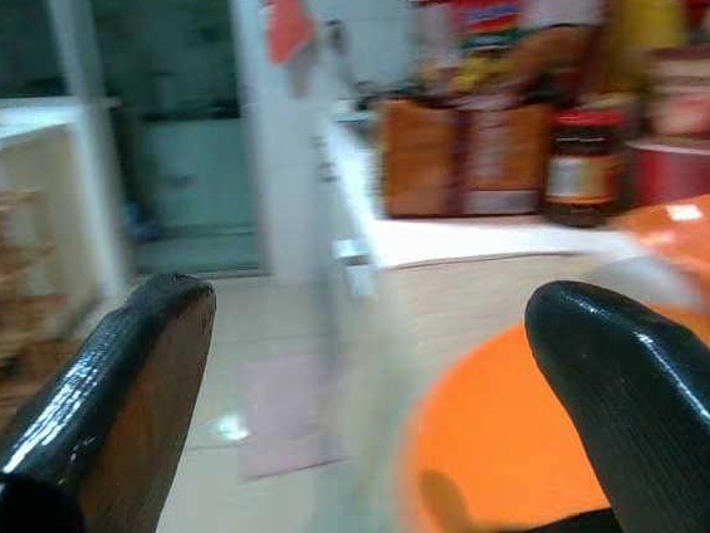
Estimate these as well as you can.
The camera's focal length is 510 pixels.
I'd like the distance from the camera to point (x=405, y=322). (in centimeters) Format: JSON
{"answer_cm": 34.3}
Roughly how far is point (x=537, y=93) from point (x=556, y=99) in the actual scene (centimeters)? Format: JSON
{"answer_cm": 2.1}
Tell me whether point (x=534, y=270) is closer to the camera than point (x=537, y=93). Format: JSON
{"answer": true}
